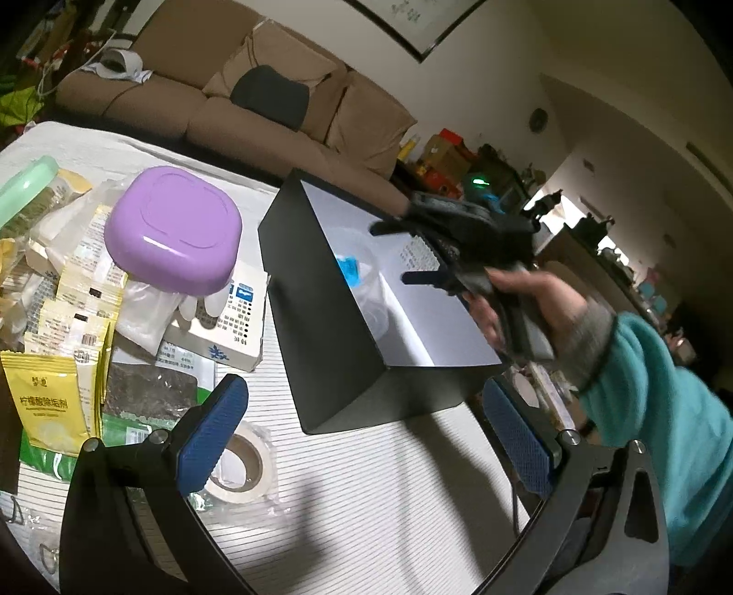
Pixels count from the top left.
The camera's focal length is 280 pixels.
How far away does the green packet at 151,394 sit from the point where this was shot? Answer in millimetres. Tell me briefly.
About 160 millimeters from the camera.
Hey, which is nearer the camera, the brown sofa at 229,105 or the purple lidded case at 174,229? Tell me briefly.
The purple lidded case, it seems.
How distant is the purple lidded case at 174,229 from the black box at 330,348? Answer in millimetres. Tell me briefly.
Just about 153 millimeters.
Calculate the distance from the tape roll at 248,460 to the striped tablecloth at 367,504. Answer in millimetres. Tell me briefly.
Looks like 118 millimeters.
Depth estimate for the striped tablecloth at 367,504, please. Answer in millimetres. Tell me briefly.
Approximately 209 millimeters.
I need to know which is nearer the camera, point 577,254 or the white carton at 234,321. Tell me briefly.
The white carton at 234,321, I think.
